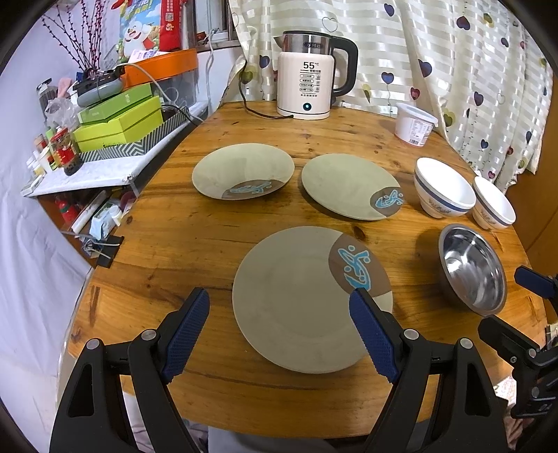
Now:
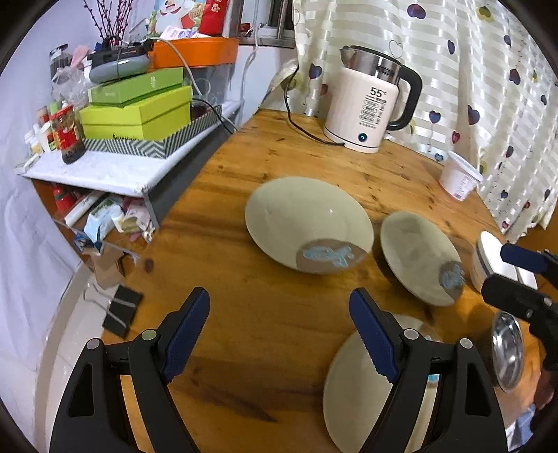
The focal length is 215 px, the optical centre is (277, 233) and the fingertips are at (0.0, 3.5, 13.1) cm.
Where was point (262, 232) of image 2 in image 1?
[204, 184]
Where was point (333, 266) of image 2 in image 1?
[250, 194]
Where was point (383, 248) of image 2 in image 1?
[303, 181]
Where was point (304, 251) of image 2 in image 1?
[232, 189]
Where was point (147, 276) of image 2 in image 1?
[127, 226]
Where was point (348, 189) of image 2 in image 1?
[284, 147]
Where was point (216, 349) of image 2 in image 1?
[165, 261]
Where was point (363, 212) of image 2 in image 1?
[289, 158]
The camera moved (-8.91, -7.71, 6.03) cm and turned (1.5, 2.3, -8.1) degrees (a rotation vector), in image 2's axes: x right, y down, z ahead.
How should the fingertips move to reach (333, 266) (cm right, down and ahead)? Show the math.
Match in image 1: (250, 194)
Lens distortion: small
With the camera's turn undone = (250, 194) rotated by (-1.5, -2.3, 8.1) degrees = (247, 196)
Disparity in x = 247 - 333 = -86 px
Pixels from centre = 247 - 277 = -30 px
Depth = (focal length · move right - pixels from centre · move ahead) / disparity = (215 · (-8.91) - (-30) · 6.03) / (-86) = (-1915.65 - (-180.9)) / (-86) = -1734.75 / (-86) = 20.2 cm
Right of the camera ≈ 5.4 cm
Down from the camera ≈ 3.2 cm
From the fingertips = (right, down, depth) - fingertips = (5.4, 3.2, 20.2) - (0.0, 3.5, 13.1) = (5.4, -0.3, 7.1) cm
Between the fingers? no
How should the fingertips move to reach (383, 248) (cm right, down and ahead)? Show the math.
Match in image 1: (303, 181)
Lens distortion: too large to triangulate
Depth ≈ 22.3 cm
Right of the camera ≈ 12.0 cm
Down from the camera ≈ 1.7 cm
From the fingertips = (right, down, depth) - fingertips = (12.0, 1.7, 22.3) - (0.0, 3.5, 13.1) = (12.0, -1.8, 9.2) cm
Between the fingers? no
